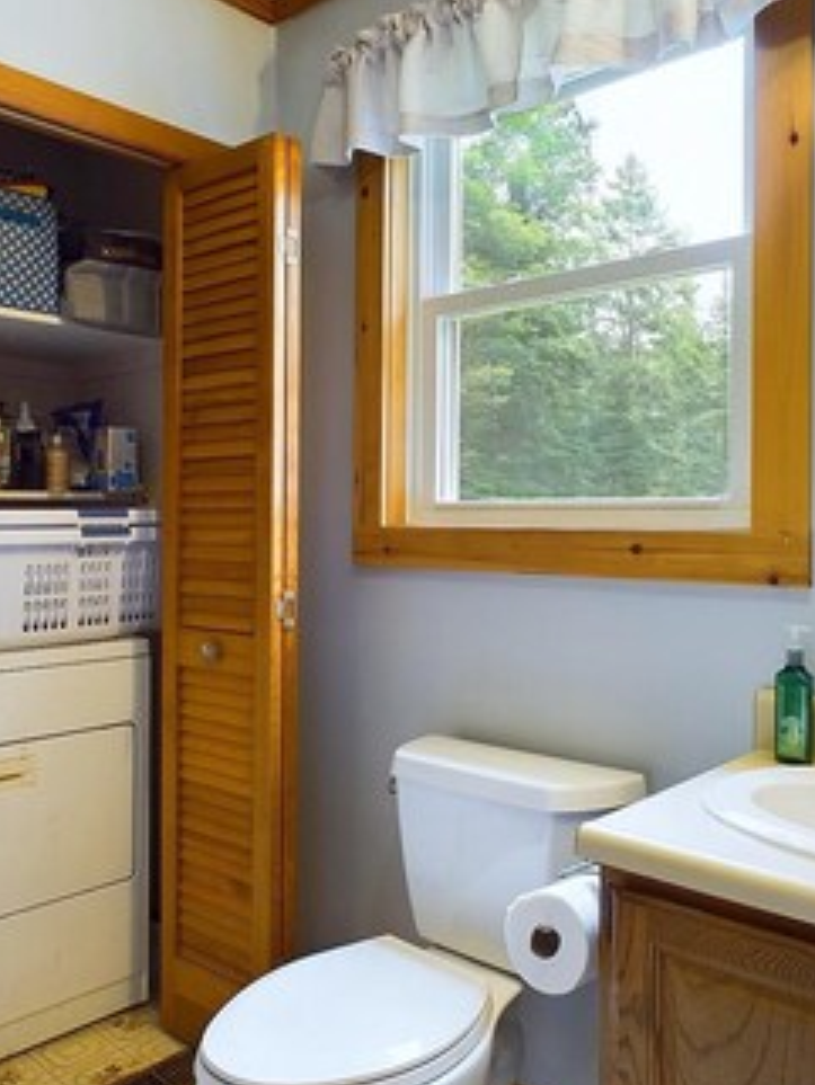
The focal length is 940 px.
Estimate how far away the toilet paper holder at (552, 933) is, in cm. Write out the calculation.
Edges: (596, 870), (538, 958)
True size: about 14.4 cm
Size in the image = sqrt((596 - 538)^2 + (958 - 870)^2) = 105 px
Depth = focal length * true size / size in the image = 940 * 14.4 / 105 = 128.9 cm
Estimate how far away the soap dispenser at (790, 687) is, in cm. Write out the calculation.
Edges: (794, 627), (793, 765)
True size: about 20.7 cm
Size in the image = sqrt((794 - 793)^2 + (765 - 627)^2) = 138 px
Depth = focal length * true size / size in the image = 940 * 20.7 / 138 = 141.0 cm
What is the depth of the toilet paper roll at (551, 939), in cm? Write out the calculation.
Edges: (557, 879), (556, 997)
True size: about 16.0 cm
Size in the image = sqrt((557 - 556)^2 + (997 - 879)^2) = 118 px
Depth = focal length * true size / size in the image = 940 * 16.0 / 118 = 127.5 cm
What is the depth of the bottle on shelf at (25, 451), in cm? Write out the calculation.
Edges: (28, 403), (27, 490)
True size: about 23.3 cm
Size in the image = sqrt((28 - 27)^2 + (490 - 403)^2) = 87 px
Depth = focal length * true size / size in the image = 940 * 23.3 / 87 = 251.7 cm
